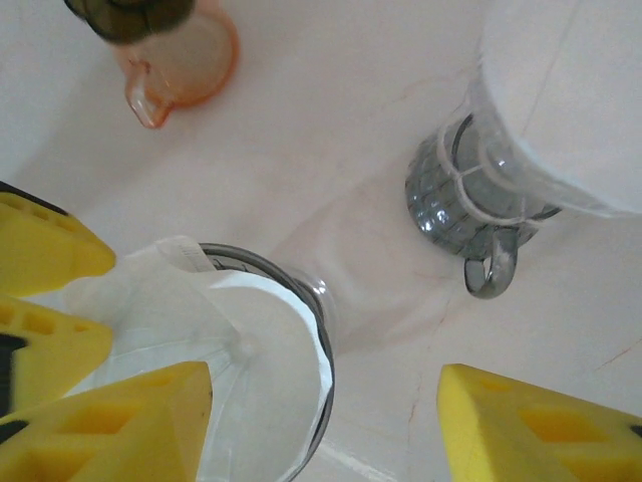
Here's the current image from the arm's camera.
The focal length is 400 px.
What distance is there between the surface at <263, 162> and the surface at <493, 197> (millimetres)?
193

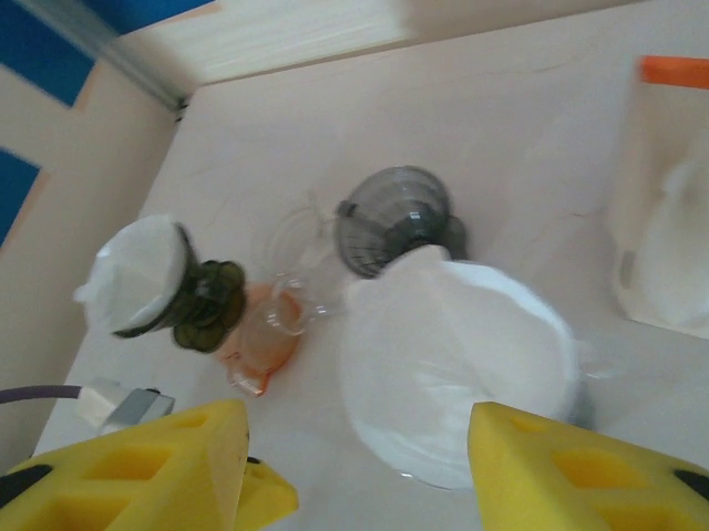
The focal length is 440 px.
What distance is there between the surface at <454, 75> and the surface at <390, 443> (millimetres)?
435

